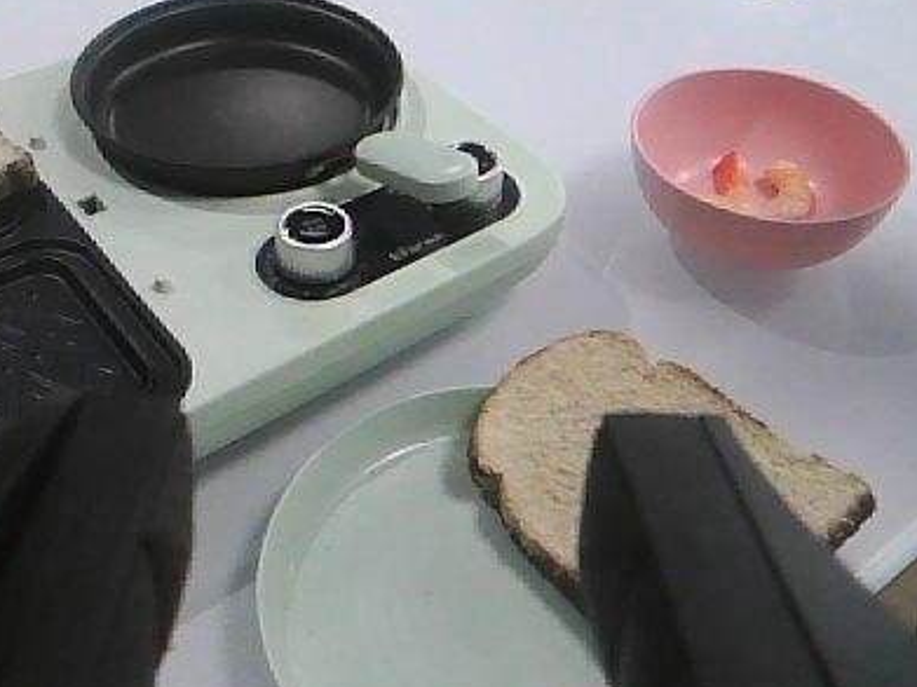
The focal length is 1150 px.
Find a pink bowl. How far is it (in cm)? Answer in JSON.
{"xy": [763, 116], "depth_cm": 64.0}
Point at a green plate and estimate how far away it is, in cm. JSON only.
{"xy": [430, 657], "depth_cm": 41.9}
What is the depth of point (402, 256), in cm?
50.6
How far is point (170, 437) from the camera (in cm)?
10.7
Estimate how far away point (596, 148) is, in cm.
67.4
